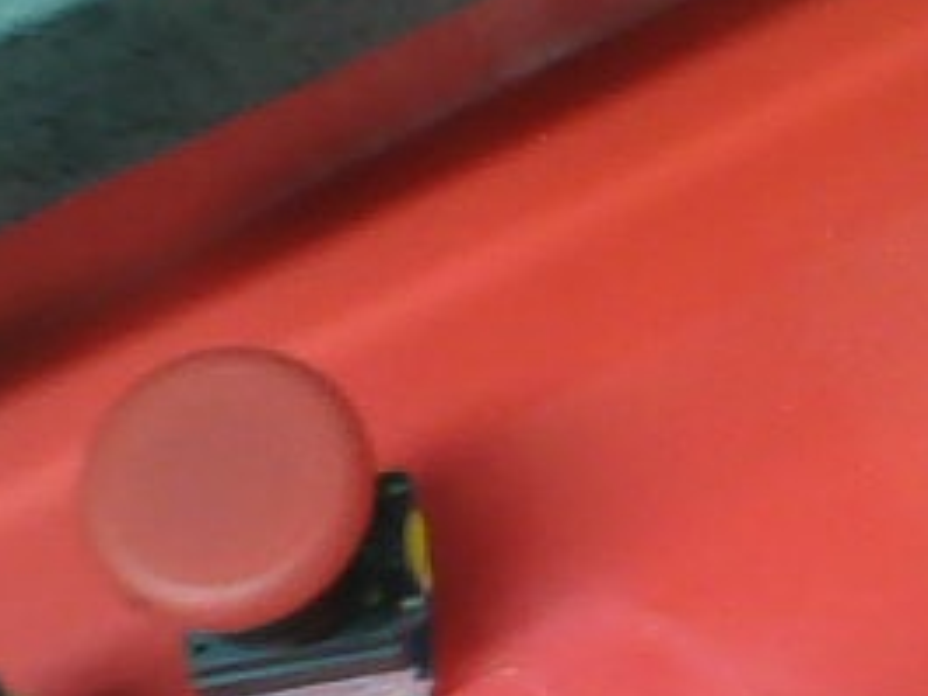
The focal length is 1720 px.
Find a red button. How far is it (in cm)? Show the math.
Location: (229, 470)
Edges: (85, 491), (372, 491)
Apparent span = 372 − 85 = 287 px
Real span ≈ 3.7 cm
Depth = focal length × real span ÷ apparent span = 1720 × 3.7 ÷ 287 = 22.2 cm
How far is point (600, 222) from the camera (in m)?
0.311
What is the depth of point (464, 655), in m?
0.286
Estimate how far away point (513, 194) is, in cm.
31.4
